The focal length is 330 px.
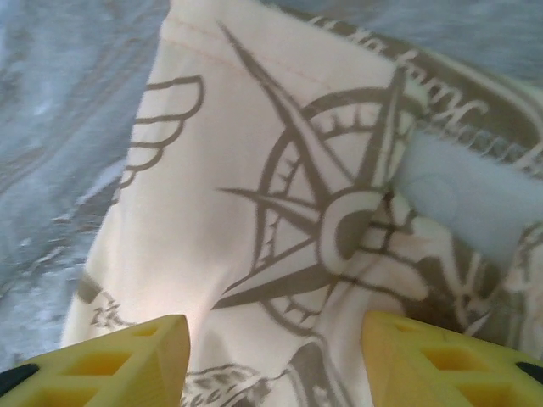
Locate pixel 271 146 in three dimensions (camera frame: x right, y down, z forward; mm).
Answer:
(0, -17, 96)

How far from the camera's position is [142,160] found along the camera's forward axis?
111 mm

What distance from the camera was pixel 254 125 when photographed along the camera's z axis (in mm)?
97

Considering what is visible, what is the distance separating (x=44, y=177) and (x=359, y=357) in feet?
0.544

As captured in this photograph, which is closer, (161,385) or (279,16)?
(161,385)

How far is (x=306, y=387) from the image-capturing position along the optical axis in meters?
0.097

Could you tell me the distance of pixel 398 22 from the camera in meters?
0.090

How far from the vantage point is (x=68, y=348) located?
7.2cm

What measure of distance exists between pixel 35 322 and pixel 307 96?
0.599 feet

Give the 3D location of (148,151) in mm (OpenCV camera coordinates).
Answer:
(-41, -17, 110)

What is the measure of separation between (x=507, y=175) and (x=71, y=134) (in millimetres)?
170

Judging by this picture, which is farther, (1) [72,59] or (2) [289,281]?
(1) [72,59]

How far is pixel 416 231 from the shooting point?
87 mm

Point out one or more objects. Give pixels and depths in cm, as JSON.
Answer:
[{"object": "cloth", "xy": [280, 213], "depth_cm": 9.6}]

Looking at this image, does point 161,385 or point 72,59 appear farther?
point 72,59

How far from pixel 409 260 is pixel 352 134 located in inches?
1.45

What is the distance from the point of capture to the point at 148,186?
11.0cm

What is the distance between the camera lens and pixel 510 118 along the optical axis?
8.0 cm
